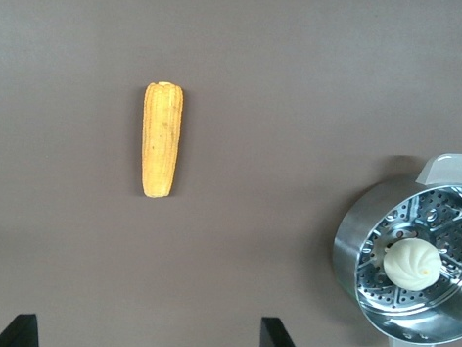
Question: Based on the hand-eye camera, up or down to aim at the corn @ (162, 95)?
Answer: up

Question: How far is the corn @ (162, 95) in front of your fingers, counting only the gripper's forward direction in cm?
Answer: 34.6 centimetres

